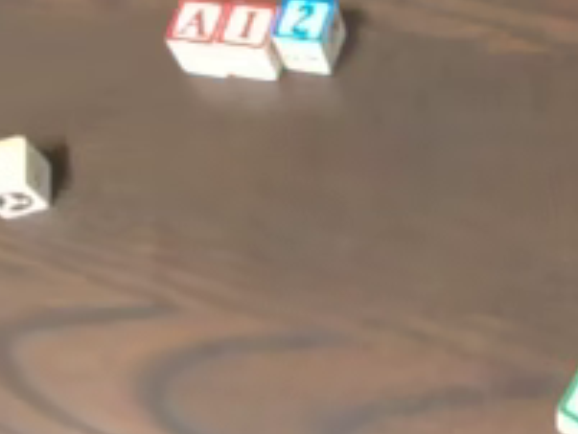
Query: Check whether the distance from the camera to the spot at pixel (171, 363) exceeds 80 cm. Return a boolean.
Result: false
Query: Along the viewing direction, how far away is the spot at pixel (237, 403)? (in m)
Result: 0.457 m
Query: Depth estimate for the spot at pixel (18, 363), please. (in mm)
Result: 499 mm
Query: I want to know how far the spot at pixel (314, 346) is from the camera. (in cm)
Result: 45.9 cm
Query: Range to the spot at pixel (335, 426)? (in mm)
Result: 439 mm
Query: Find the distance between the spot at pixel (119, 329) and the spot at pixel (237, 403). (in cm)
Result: 7.9 cm
